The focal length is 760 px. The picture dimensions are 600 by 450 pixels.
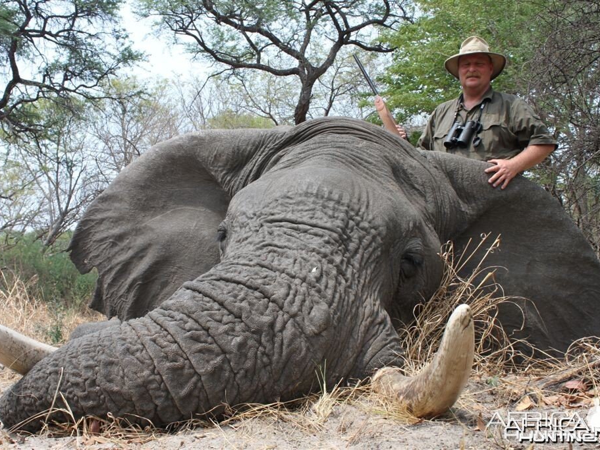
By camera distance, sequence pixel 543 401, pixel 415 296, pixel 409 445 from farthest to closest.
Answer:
1. pixel 415 296
2. pixel 543 401
3. pixel 409 445

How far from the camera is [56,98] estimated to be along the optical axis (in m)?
15.5

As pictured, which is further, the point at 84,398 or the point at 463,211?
the point at 463,211

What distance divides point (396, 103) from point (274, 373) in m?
14.5

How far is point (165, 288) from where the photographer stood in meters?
4.76

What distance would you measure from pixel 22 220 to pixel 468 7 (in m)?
10.9

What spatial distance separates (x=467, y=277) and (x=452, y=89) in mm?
12189

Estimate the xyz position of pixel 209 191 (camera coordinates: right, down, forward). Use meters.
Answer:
(-0.59, -0.22, 4.96)

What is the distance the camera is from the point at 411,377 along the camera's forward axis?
3.05 m

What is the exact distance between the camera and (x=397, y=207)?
3889mm

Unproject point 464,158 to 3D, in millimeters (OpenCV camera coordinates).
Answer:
(1031, -417, 4771)

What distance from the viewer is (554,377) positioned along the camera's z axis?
361 cm

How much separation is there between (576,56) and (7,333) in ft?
22.1

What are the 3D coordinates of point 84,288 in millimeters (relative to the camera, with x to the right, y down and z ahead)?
(-3219, 945, 11293)

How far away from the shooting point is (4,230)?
13.4 metres

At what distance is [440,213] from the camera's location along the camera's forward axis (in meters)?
4.46

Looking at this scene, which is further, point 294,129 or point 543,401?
point 294,129

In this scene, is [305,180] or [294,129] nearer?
[305,180]

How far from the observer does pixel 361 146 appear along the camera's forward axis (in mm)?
4409

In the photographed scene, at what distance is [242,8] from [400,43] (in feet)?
12.2

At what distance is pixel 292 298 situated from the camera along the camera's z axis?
123 inches

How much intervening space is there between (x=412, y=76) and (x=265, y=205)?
14.1 meters

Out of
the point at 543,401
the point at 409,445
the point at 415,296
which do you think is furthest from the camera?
the point at 415,296
